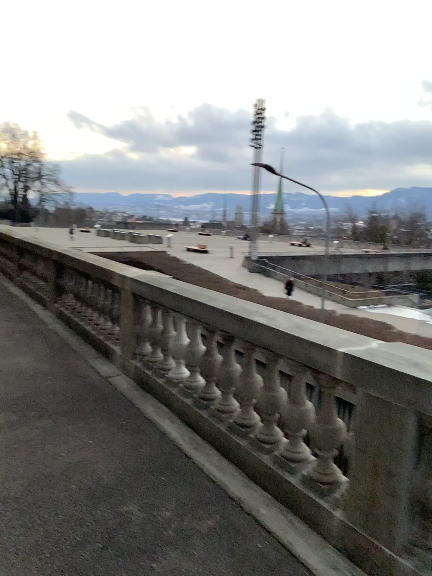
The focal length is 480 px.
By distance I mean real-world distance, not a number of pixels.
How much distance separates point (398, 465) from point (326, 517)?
643 millimetres

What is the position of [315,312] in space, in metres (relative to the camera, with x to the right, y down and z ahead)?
(0.64, 0.20, 3.06)

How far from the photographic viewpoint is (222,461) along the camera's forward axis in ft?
10.9

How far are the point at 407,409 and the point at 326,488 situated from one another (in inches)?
34.2

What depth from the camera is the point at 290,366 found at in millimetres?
2912

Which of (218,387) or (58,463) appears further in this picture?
(218,387)

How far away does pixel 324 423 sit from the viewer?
269 cm

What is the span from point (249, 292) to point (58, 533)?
1.94 metres

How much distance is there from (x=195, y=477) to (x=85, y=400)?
59.9 inches

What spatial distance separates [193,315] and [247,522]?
5.45 ft

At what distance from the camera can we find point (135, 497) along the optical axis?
2846mm

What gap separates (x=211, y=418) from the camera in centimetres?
367

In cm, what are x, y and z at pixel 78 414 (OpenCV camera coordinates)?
(-112, 109, 394)

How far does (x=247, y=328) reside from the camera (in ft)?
10.4

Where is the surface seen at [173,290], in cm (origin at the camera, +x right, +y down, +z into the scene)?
(-36, 7, 409)

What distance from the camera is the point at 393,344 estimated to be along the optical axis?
2461 millimetres

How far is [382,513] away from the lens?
88.6 inches

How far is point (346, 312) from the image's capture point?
3039 millimetres

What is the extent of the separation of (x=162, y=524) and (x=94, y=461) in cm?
80
